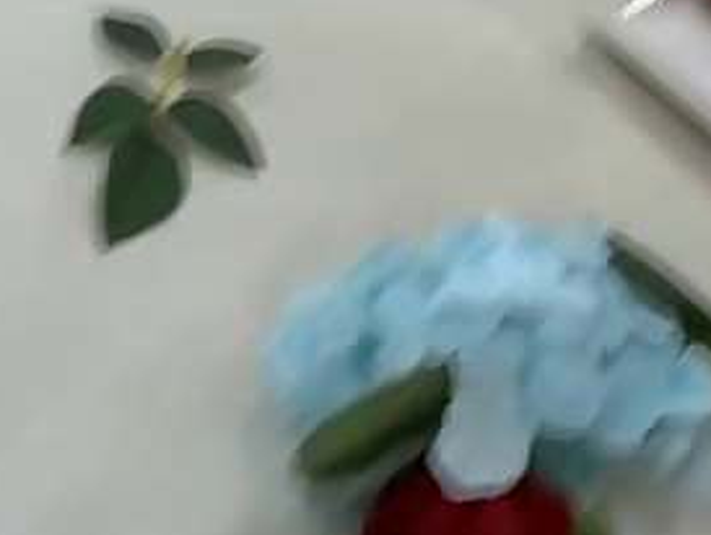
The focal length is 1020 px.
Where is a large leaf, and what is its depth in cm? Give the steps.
Pixel: (144, 183)
Opposite edges: (105, 186), (185, 186)
Apparent size = 185 − 105 = 80 px
Actual size ≈ 3.9 cm
Distance from the camera = focal length × actual size / apparent size = 1020 × 3.9 / 80 = 49.7 cm
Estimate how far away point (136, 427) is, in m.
0.418
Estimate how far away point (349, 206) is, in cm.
55.0
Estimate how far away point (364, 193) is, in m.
0.561
